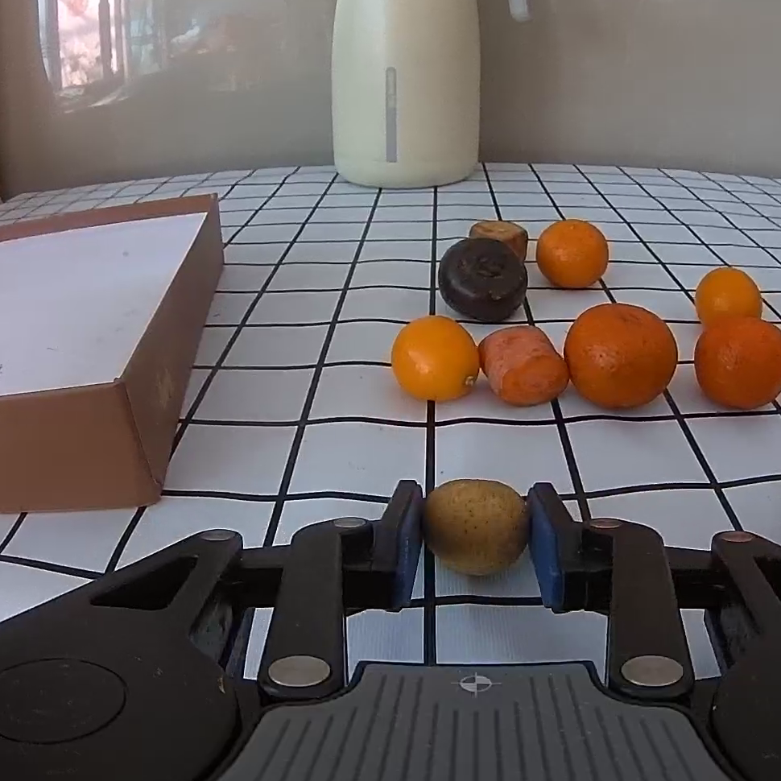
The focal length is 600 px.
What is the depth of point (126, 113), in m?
0.571
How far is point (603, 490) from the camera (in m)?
0.187
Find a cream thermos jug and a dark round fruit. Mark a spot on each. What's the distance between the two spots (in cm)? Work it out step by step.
Cream thermos jug: pixel (407, 54), depth ≈ 44.4 cm
Dark round fruit: pixel (483, 278), depth ≈ 27.9 cm
Gap in the image plane ≈ 21.6 cm
Depth gap = 44.4 - 27.9 = 16.5 cm
Straight-line distance = √(gap in the image plane² + depth gap²) = √(21.6² + 16.5²) = 27.2 cm
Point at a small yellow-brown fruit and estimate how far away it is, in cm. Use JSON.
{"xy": [477, 525], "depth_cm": 13.5}
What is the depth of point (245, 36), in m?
0.546
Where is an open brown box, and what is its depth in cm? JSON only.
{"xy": [18, 311], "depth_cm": 28.1}
